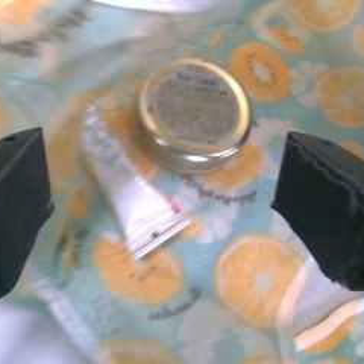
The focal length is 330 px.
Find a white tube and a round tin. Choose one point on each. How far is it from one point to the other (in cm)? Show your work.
White tube: at (134, 193), depth ≈ 17.1 cm
Round tin: at (193, 113), depth ≈ 18.5 cm
Difference in the image plane ≈ 5.5 cm
Depth difference = 18.5 - 17.1 = 1.4 cm
Distance = √(difference in the image plane² + depth difference²) = √(5.5² + 1.4²) = 5.7 cm
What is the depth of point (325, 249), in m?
0.09
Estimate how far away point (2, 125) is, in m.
0.18
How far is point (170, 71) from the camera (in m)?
0.19
